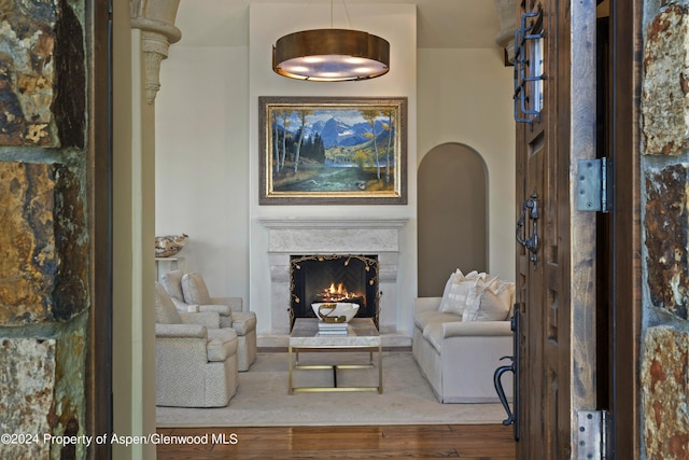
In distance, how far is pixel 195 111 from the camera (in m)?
9.35

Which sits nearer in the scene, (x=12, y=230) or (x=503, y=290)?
(x=12, y=230)

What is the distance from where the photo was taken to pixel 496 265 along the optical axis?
9586 millimetres

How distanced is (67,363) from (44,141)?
403 mm

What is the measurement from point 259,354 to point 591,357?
6.63 metres

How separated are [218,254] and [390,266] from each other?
220 centimetres

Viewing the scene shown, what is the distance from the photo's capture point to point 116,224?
2637 mm

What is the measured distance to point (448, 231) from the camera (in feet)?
33.2

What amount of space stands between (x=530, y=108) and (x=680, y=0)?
103 cm

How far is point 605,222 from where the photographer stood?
7.22 ft

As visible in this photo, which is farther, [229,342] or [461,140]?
[461,140]

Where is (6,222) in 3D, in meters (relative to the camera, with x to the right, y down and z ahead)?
(-0.58, -0.01, 1.30)

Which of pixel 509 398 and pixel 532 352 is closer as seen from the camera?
pixel 532 352

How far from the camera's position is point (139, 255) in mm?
3172

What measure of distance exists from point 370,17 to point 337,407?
5.04m

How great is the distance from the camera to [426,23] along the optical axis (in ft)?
30.0

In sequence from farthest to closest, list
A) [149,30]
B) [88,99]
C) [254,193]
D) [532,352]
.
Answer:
[254,193], [149,30], [532,352], [88,99]

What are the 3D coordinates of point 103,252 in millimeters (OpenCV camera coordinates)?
(-509, 48, 1590)

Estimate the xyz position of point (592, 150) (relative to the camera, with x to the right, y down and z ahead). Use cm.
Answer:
(53, -17, 160)

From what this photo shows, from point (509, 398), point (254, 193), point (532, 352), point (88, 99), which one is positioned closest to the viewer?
point (88, 99)

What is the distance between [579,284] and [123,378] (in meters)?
1.92

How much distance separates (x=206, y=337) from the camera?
18.3 ft

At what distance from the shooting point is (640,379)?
1.36m
